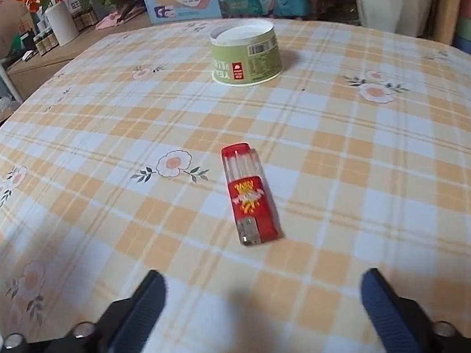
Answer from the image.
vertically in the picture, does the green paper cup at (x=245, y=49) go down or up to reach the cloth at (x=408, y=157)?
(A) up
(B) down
B
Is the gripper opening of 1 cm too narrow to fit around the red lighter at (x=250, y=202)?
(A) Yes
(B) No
A
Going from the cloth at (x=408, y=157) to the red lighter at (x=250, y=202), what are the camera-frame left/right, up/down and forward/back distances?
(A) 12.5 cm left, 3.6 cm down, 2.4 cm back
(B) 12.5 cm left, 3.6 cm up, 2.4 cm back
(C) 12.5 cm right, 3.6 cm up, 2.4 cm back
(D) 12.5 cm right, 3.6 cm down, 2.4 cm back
A
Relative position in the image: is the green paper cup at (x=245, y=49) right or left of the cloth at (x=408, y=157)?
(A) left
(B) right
A
